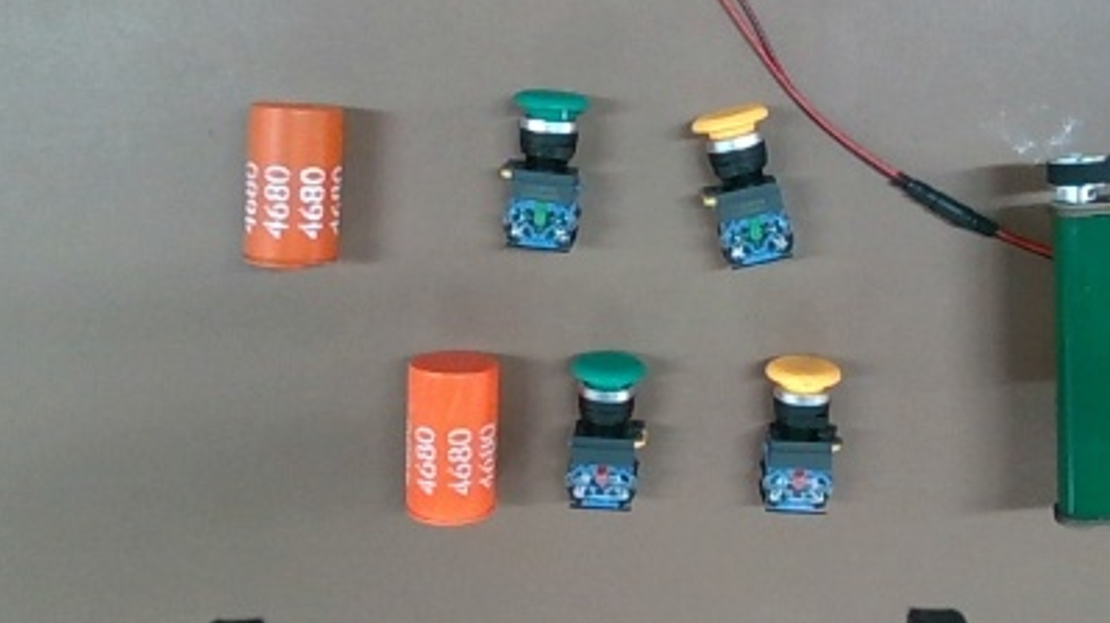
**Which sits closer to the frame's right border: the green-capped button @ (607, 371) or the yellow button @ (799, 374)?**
The yellow button

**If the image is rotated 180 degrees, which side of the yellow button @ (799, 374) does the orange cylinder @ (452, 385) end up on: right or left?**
Right

